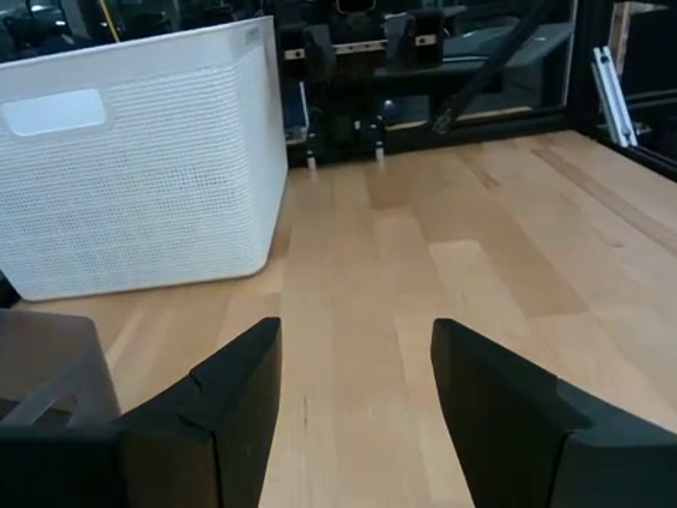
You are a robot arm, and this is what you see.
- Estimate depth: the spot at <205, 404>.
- About 2.5in.
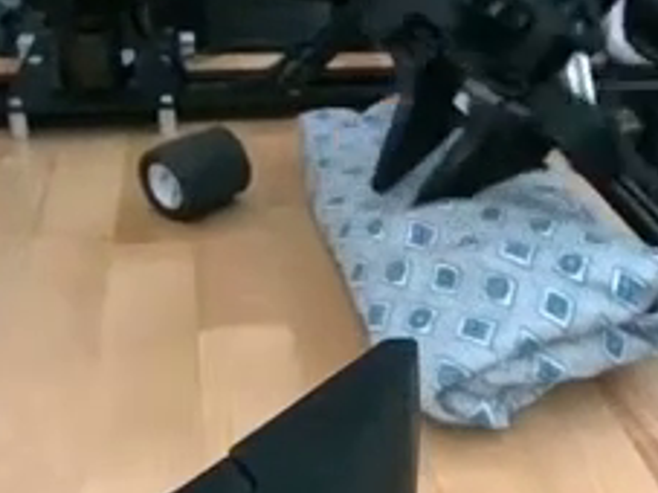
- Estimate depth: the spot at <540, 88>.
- About 19.3in.
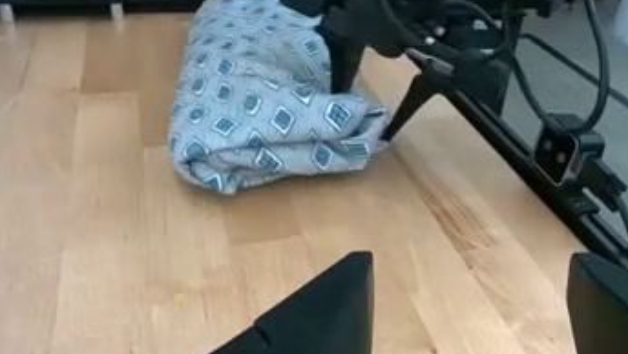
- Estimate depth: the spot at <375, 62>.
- About 26.4in.
